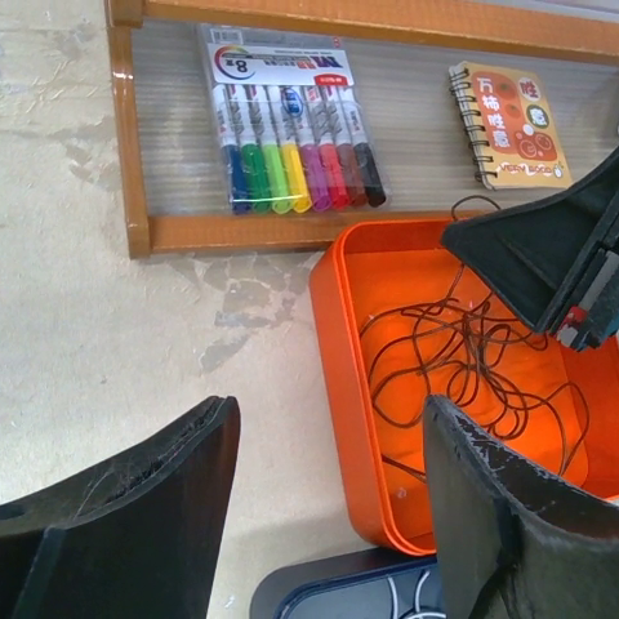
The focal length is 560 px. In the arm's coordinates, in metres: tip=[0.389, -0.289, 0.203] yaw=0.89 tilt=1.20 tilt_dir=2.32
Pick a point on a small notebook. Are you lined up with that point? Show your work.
Small notebook: pixel (499, 93)
Spot straight below the gripper: (230, 462)
Offset right in the image ~ 0.178 m
Offset up in the image ~ 0.278 m
Image right, in the arm's axes = (cos(yaw), sin(yaw)) = (cos(0.89), sin(0.89)) = (0.629, 0.777)
Image up, in the arm's axes = (-sin(yaw), cos(yaw)) = (-0.777, 0.629)
Move = offset right * image right + offset up * image up = 0.178 * (0.629, 0.777) + 0.278 * (-0.777, 0.629) = (-0.104, 0.313) m
New position = tip + move = (0.389, -0.289) + (-0.104, 0.313) = (0.285, 0.024) m
Length of the move = sqrt((-0.104)**2 + 0.313**2) = 0.330 m
Lined up (within 0.02 m)? 0.330 >= 0.02, so no
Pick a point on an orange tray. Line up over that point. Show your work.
Orange tray: pixel (384, 270)
Spot straight below the gripper: (230, 462)
Offset right in the image ~ 0.093 m
Offset up in the image ~ 0.130 m
Image right, in the arm's axes = (cos(yaw), sin(yaw)) = (cos(0.89), sin(0.89)) = (0.629, 0.777)
Image up, in the arm's axes = (-sin(yaw), cos(yaw)) = (-0.777, 0.629)
Move = offset right * image right + offset up * image up = 0.093 * (0.629, 0.777) + 0.130 * (-0.777, 0.629) = (-0.043, 0.154) m
New position = tip + move = (0.389, -0.289) + (-0.043, 0.154) = (0.346, -0.135) m
Length of the move = sqrt((-0.043)**2 + 0.154**2) = 0.160 m
Lined up already (within 0.02 m)? 0.160 >= 0.02, so no
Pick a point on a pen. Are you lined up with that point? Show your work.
Pen: pixel (290, 154)
Spot straight below the gripper: (230, 462)
Offset right in the image ~ 0.017 m
Offset up in the image ~ 0.180 m
Image right, in the arm's axes = (cos(yaw), sin(yaw)) = (cos(0.89), sin(0.89)) = (0.629, 0.777)
Image up, in the arm's axes = (-sin(yaw), cos(yaw)) = (-0.777, 0.629)
Move = offset right * image right + offset up * image up = 0.017 * (0.629, 0.777) + 0.180 * (-0.777, 0.629) = (-0.129, 0.126) m
New position = tip + move = (0.389, -0.289) + (-0.129, 0.126) = (0.260, -0.163) m
Length of the move = sqrt((-0.129)**2 + 0.126**2) = 0.180 m
Lined up (within 0.02 m)? 0.180 >= 0.02, so no
